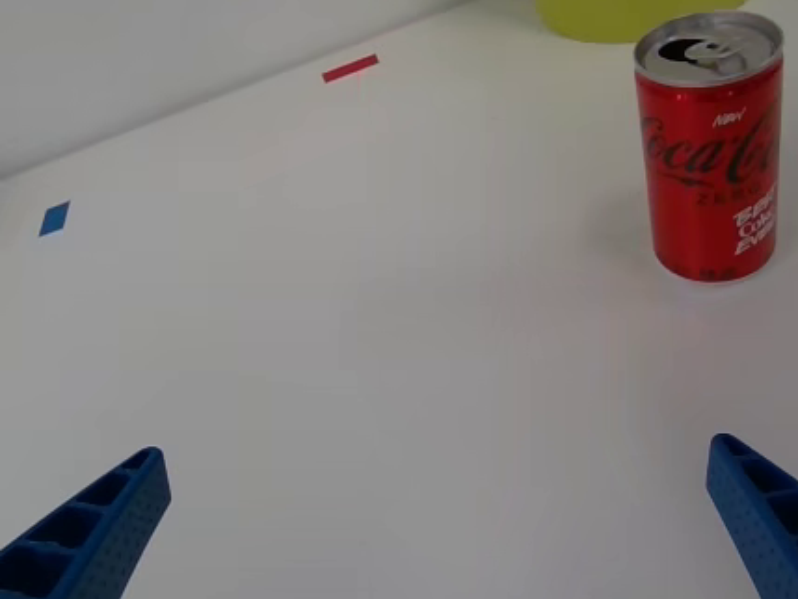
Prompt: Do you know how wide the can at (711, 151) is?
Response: About 1.9in

